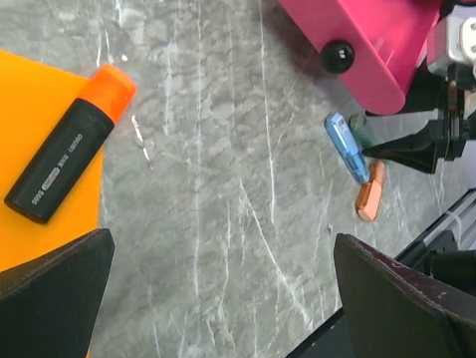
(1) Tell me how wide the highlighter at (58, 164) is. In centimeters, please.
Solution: 2.6 centimeters.
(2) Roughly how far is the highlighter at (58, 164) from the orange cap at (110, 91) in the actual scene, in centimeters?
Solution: 5.8 centimeters.
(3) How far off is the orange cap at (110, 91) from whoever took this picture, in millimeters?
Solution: 240 millimeters.
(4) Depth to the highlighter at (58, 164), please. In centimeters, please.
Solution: 21.2 centimeters.
